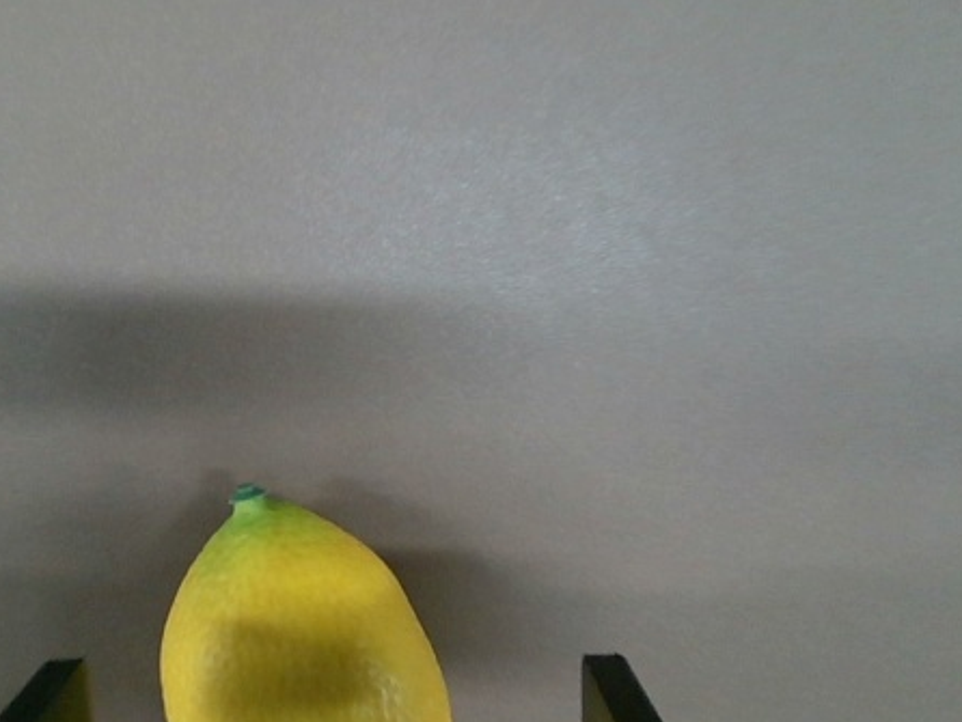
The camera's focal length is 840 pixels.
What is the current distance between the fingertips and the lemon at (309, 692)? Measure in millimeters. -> Something like 10 millimeters.
